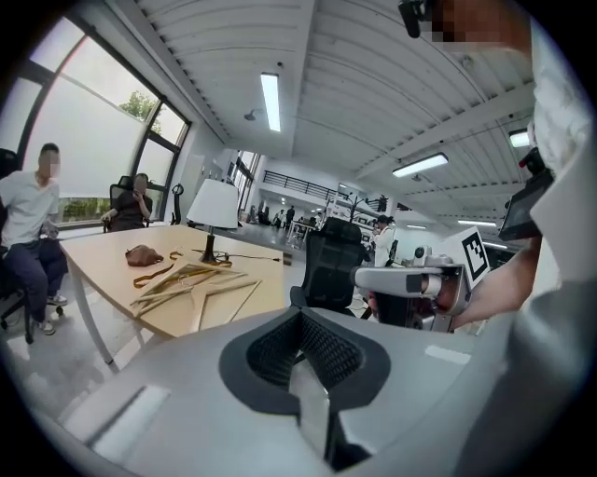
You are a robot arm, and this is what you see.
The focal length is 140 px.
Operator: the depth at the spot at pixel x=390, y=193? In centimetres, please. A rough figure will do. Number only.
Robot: 367
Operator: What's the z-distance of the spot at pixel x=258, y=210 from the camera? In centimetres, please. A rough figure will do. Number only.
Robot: 442
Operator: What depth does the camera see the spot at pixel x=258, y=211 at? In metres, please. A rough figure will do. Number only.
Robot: 4.41
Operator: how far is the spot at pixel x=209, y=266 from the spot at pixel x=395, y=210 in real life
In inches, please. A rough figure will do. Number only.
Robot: 192
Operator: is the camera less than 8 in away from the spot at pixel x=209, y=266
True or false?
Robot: false
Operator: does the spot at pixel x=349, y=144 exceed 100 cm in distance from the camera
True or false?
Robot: true
